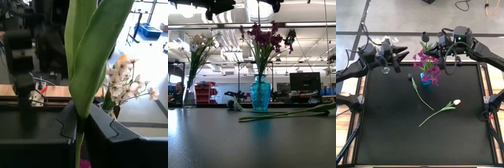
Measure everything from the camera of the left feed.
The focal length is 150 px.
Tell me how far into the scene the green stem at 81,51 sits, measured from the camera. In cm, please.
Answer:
8.2 centimetres
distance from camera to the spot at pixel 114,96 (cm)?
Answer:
38.8 centimetres
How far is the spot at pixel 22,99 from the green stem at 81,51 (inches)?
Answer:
24.5 inches
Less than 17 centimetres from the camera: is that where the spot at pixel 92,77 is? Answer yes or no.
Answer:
yes
